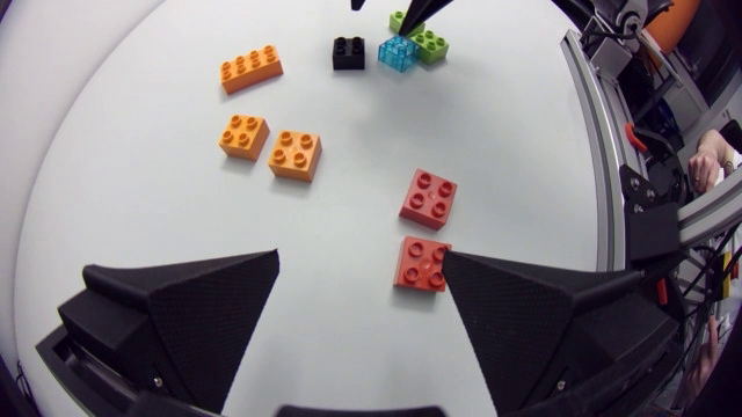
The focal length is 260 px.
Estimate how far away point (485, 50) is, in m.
0.268
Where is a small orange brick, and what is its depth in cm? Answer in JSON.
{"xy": [246, 132], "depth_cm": 18.9}
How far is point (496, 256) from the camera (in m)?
0.174
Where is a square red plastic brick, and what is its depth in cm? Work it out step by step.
Pixel: (426, 207)
Edges: (420, 222), (438, 177)
Size in the image = √((438 - 420)² + (222 - 177)²) = 48 px
Physical size ≈ 3.4 cm
Depth = focal length · physical size / size in the image = 260 · 3.4 / 48 = 18.4 cm
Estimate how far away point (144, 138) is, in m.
0.219
